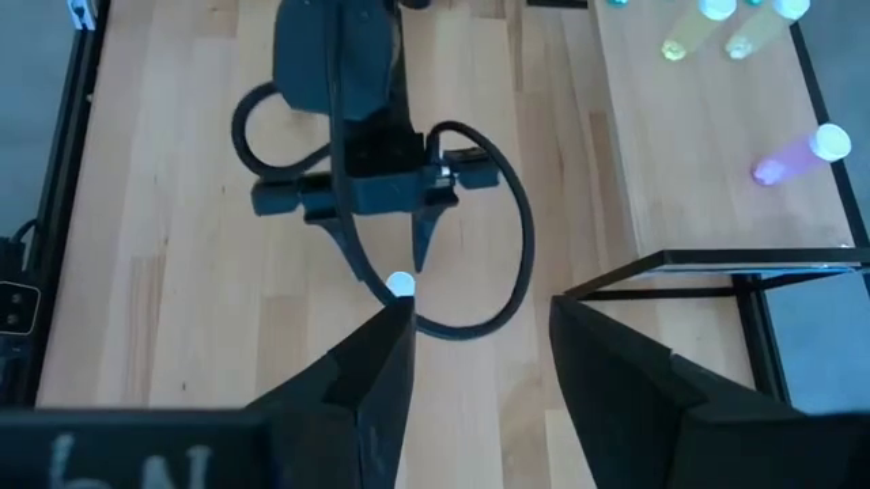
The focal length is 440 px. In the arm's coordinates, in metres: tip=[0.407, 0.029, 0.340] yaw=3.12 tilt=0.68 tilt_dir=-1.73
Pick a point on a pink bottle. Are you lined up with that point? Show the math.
Pink bottle: pixel (820, 148)
Where the gripper would land if lowered vertically: (405, 367)
Gap right in the picture ~ 0.291 m
Gap up in the picture ~ 0.146 m
Picture right, in the arm's axes = (cos(yaw), sin(yaw)) = (cos(3.12), sin(3.12)) = (-1.000, 0.022)
Picture up, in the arm's axes = (-sin(yaw), cos(yaw)) = (-0.022, -1.000)
Move = gap right * picture right + gap up * picture up = 0.291 * (-1.000, 0.022) + 0.146 * (-0.022, -1.000) = (-0.294, -0.140) m
New position = tip + move = (0.407, 0.029) + (-0.294, -0.140) = (0.113, -0.111) m
Distance to move = sqrt((-0.294)**2 + (-0.140)**2) = 0.326 m
Lined up (within 0.02 m)? 0.326 >= 0.02, so no
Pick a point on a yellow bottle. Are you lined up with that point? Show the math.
Yellow bottle: pixel (753, 34)
Where the gripper would land if lowered vertically: (405, 367)
Gap right in the picture ~ 0.292 m
Gap up in the picture ~ 0.275 m
Picture right, in the arm's axes = (cos(yaw), sin(yaw)) = (cos(3.12), sin(3.12)) = (-1.000, 0.022)
Picture up, in the arm's axes = (-sin(yaw), cos(yaw)) = (-0.022, -1.000)
Move = gap right * picture right + gap up * picture up = 0.292 * (-1.000, 0.022) + 0.275 * (-0.022, -1.000) = (-0.298, -0.269) m
New position = tip + move = (0.407, 0.029) + (-0.298, -0.269) = (0.109, -0.240) m
Distance to move = sqrt((-0.298)**2 + (-0.269)**2) = 0.401 m
Lined up (within 0.02 m)? 0.401 >= 0.02, so no
